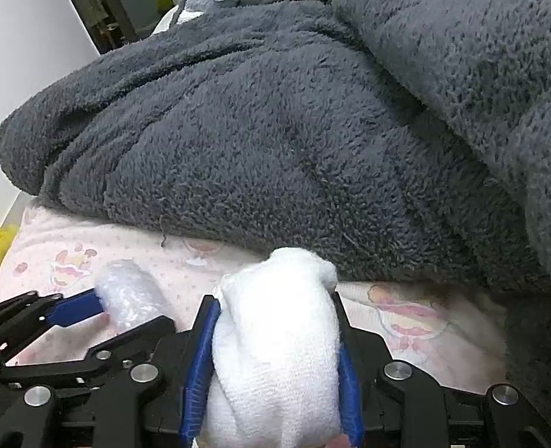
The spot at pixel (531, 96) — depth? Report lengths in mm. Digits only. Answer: 79
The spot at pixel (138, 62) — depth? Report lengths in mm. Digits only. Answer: 351
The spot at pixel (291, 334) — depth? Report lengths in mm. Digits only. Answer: 88
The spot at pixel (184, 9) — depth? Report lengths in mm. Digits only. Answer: 491
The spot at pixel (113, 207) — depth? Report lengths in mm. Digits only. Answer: 286
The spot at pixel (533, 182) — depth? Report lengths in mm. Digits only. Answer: 73
